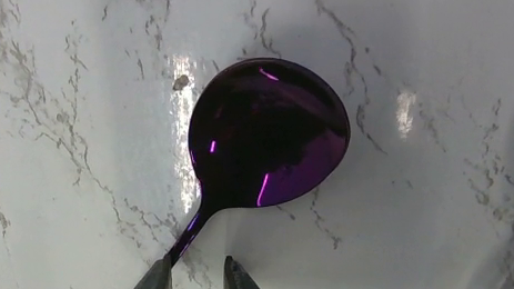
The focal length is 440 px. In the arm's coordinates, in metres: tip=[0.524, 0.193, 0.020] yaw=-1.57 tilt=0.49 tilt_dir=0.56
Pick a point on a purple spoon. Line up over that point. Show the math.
Purple spoon: at (270, 130)
Where the gripper would land: (202, 261)
Offset right in the picture ≈ 0.023 m
Offset up in the picture ≈ 0.052 m
Picture right, in the arm's axes = (cos(yaw), sin(yaw)) = (cos(-1.57), sin(-1.57)) = (0.001, -1.000)
Picture up, in the arm's axes = (-sin(yaw), cos(yaw)) = (1.000, 0.001)
Move = offset right × picture right + offset up × picture up = 0.023 × (0.001, -1.000) + 0.052 × (1.000, 0.001) = (0.052, -0.023) m
Goal = tip + move = (0.524, 0.193) + (0.052, -0.023) = (0.576, 0.170) m
Length of the move = √(0.052² + (-0.023)²) = 0.057 m
Lined up before the move (within 0.02 m)? 0.057 ≥ 0.02, so no
